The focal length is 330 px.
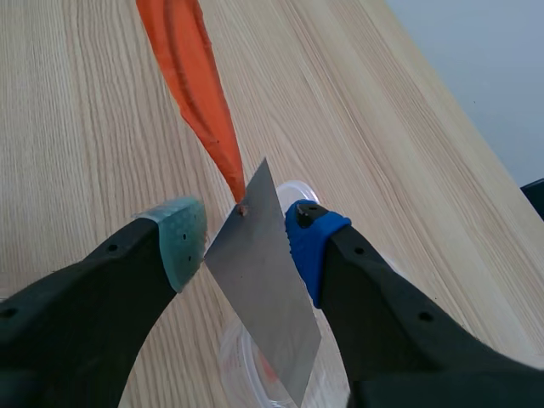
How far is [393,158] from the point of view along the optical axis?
1.139 ft

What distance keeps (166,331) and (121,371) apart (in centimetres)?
11.6

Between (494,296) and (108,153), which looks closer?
(108,153)

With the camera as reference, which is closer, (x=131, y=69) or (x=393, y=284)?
(x=393, y=284)

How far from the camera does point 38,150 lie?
0.703 ft

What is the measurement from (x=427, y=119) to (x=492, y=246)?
0.169 meters

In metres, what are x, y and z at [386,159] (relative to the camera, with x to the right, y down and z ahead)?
(0.112, -0.044, 0.342)

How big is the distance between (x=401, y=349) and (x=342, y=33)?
0.454 metres

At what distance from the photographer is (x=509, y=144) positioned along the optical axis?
546 mm

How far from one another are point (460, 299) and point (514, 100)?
50.3 cm

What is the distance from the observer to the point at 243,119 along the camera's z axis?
0.968 feet

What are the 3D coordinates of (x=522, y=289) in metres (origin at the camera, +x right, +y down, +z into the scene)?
(0.242, 0.086, 0.324)

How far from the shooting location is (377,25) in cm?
48.7

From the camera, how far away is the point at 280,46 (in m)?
0.369

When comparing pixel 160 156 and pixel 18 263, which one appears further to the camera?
pixel 160 156

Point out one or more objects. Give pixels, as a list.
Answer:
- metal plate (264, 297)
- orange ribbon (191, 76)

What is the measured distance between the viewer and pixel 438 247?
12.14 inches

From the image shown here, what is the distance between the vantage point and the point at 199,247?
4.79 inches
